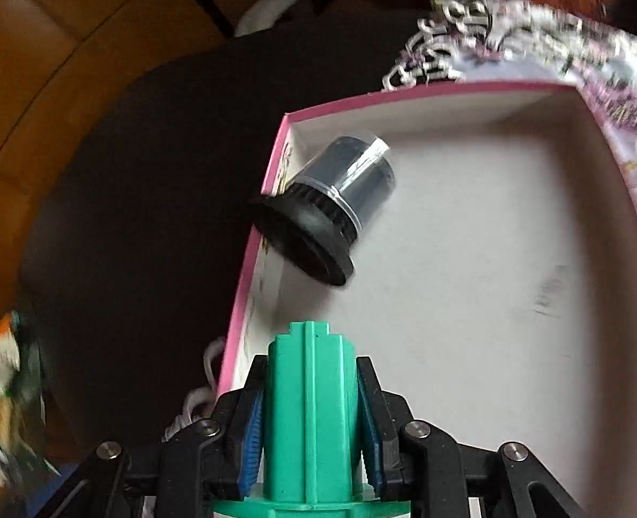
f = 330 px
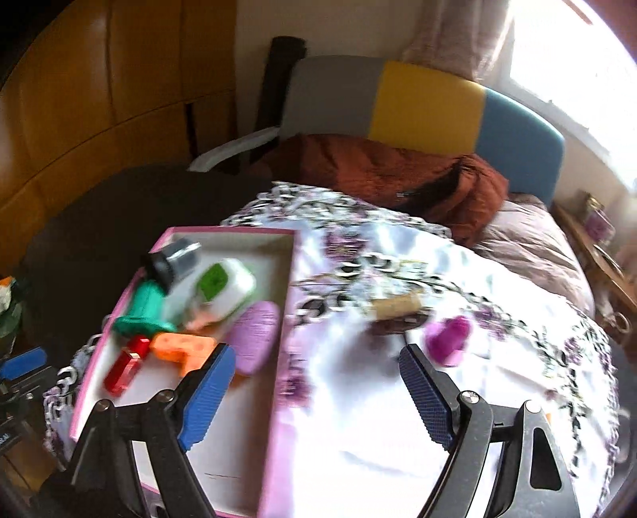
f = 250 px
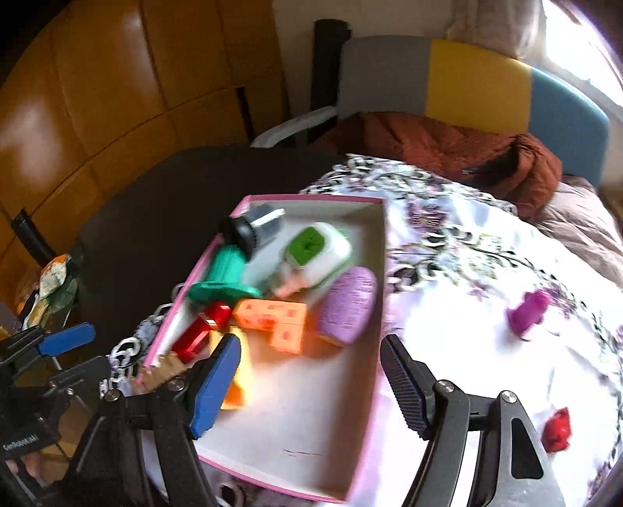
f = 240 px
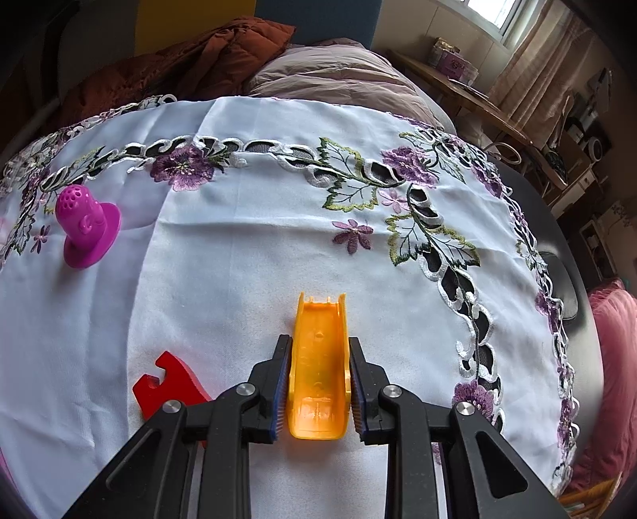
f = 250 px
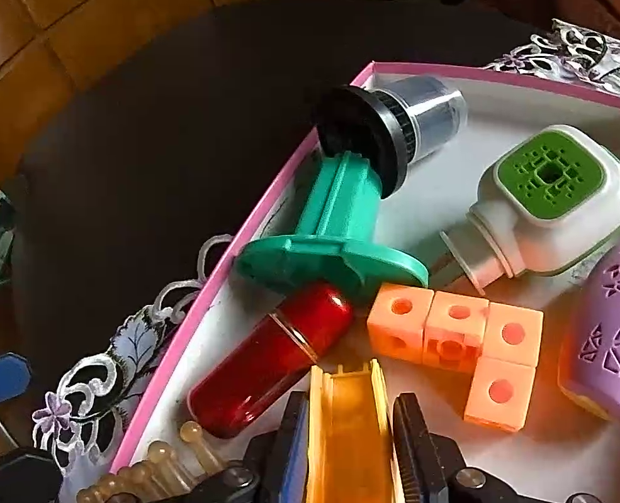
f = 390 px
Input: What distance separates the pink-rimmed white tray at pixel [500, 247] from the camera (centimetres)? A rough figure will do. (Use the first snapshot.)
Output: 14
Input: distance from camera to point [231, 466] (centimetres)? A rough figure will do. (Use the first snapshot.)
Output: 6
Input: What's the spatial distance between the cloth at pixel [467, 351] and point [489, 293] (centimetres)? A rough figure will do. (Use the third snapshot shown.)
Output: 8
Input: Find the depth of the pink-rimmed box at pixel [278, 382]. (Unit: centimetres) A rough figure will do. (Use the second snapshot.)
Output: 17
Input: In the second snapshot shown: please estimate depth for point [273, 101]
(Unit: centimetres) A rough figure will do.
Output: 88
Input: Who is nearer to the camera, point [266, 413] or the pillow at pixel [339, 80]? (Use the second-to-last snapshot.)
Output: point [266, 413]
